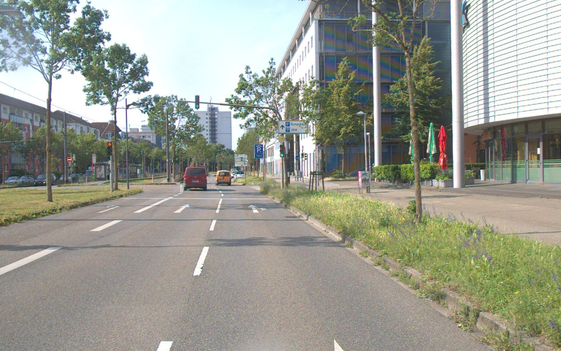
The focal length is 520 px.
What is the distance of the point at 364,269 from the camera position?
8.29m

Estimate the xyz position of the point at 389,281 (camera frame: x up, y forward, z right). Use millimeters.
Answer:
(-1435, 7347, 1545)

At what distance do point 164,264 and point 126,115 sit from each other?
103 feet

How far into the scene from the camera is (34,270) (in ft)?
26.9

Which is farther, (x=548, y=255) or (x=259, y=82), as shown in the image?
(x=259, y=82)

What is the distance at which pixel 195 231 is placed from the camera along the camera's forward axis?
13502 millimetres

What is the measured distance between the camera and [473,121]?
31250 millimetres

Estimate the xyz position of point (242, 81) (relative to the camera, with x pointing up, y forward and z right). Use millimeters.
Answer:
(6367, 36789, -2675)

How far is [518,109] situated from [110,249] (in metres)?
23.0

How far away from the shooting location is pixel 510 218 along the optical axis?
14.4 metres

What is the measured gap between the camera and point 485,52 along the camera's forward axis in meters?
29.3

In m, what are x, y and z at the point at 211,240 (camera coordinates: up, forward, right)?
(-1.41, 11.72, -1.57)

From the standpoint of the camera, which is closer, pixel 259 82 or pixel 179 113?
pixel 259 82

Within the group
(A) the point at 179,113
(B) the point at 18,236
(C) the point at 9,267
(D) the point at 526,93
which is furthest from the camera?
(A) the point at 179,113

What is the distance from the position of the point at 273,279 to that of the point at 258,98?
27.6m

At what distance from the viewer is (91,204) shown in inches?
950

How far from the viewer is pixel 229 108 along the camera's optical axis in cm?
3697

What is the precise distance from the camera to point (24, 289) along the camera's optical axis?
6.80m

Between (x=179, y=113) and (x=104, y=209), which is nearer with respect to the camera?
(x=104, y=209)

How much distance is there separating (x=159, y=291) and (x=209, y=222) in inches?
364

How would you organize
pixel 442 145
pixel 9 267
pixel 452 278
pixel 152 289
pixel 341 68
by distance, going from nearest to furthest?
pixel 452 278 < pixel 152 289 < pixel 9 267 < pixel 442 145 < pixel 341 68

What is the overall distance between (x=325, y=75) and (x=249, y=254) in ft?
179

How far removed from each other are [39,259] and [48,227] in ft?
19.1
